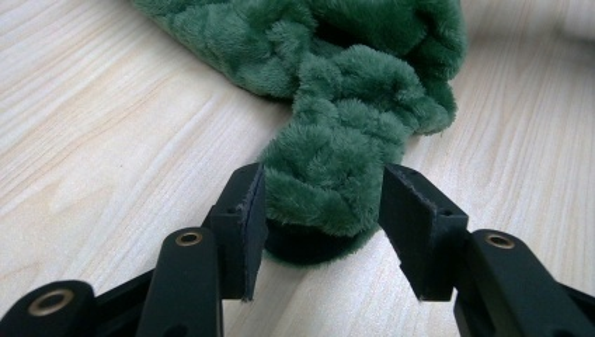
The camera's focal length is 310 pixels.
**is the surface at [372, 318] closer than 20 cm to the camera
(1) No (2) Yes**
2

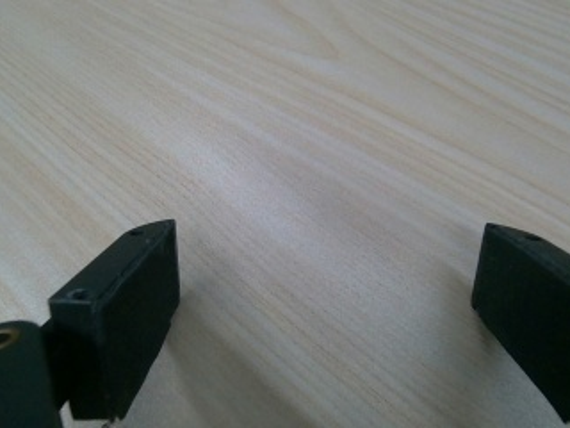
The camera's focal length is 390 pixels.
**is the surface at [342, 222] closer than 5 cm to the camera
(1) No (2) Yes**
1

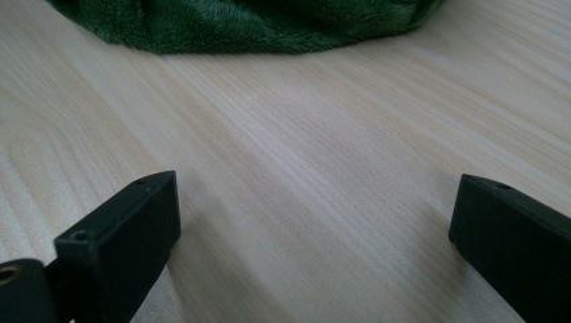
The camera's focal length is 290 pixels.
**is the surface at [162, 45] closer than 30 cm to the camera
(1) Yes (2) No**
1

